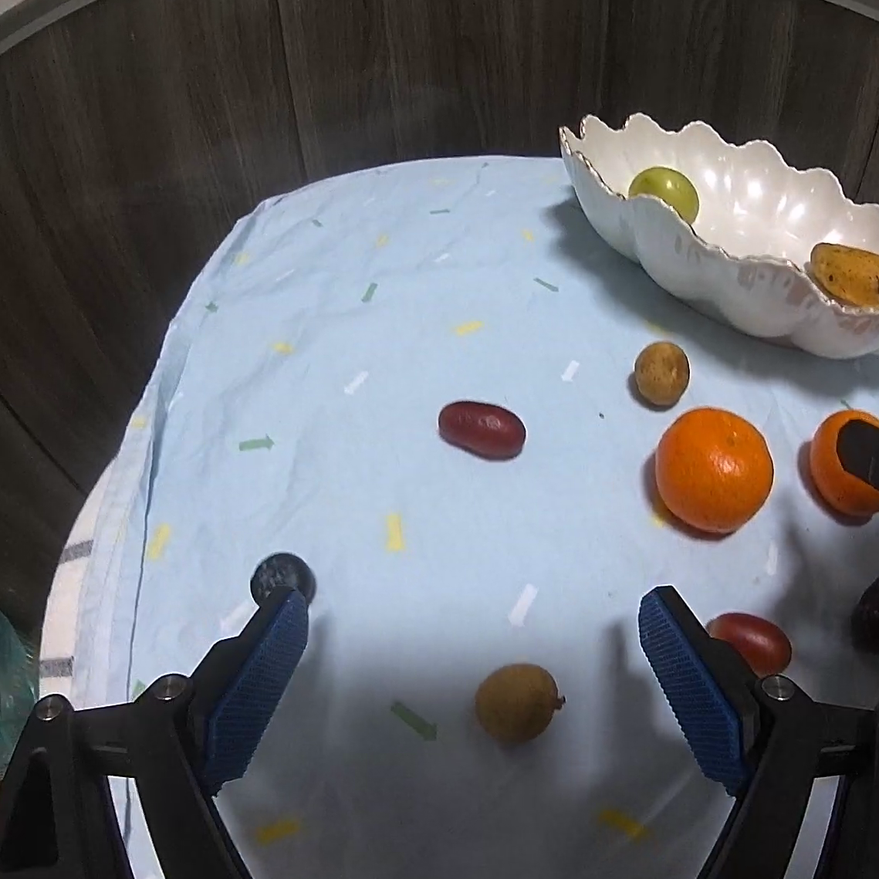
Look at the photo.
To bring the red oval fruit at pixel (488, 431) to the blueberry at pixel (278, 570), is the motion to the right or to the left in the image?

left

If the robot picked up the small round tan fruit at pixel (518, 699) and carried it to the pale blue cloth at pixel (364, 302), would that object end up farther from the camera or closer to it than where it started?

farther

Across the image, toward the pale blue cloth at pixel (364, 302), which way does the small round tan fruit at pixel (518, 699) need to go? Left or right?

left

